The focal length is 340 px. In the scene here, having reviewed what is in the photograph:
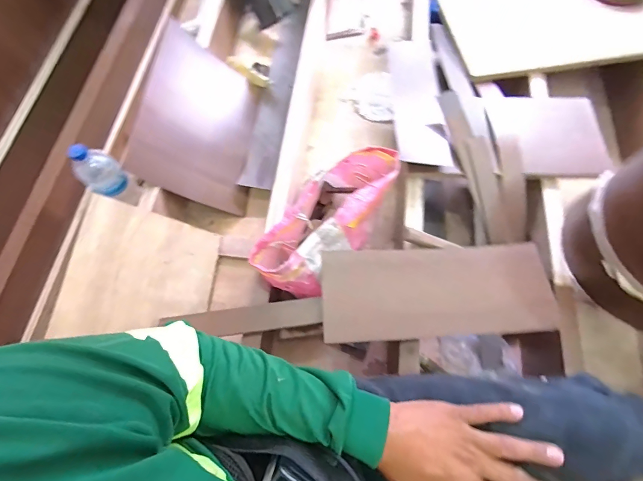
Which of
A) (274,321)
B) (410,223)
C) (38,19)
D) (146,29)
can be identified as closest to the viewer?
(274,321)

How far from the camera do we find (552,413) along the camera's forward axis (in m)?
0.362

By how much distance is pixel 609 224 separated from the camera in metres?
0.555

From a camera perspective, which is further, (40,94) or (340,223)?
(40,94)

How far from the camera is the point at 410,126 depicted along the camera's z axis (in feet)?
2.664

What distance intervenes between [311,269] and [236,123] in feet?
1.758

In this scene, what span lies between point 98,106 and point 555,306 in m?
1.112

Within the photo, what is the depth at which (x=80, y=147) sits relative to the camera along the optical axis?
2.237 ft

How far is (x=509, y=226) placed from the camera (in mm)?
703

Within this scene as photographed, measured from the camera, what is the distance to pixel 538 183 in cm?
74.1

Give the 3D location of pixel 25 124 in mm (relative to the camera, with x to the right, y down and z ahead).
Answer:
(-948, -373, 1088)

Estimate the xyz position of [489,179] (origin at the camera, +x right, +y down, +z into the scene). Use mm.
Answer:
(360, -131, 727)

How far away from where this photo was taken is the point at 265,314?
0.642 meters

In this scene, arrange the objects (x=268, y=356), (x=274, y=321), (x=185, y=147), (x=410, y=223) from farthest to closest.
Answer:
(x=185, y=147) → (x=410, y=223) → (x=274, y=321) → (x=268, y=356)

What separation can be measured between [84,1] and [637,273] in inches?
67.81

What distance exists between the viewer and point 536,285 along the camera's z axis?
0.644 m

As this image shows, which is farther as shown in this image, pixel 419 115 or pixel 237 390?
pixel 419 115

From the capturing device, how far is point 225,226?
3.033 ft

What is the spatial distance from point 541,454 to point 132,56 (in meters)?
1.209

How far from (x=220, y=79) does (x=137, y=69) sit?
303 mm

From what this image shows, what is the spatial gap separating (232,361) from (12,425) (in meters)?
0.228

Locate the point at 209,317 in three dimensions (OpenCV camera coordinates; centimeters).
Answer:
(-21.0, 14.5, 63.8)

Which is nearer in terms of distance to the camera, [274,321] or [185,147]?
[274,321]
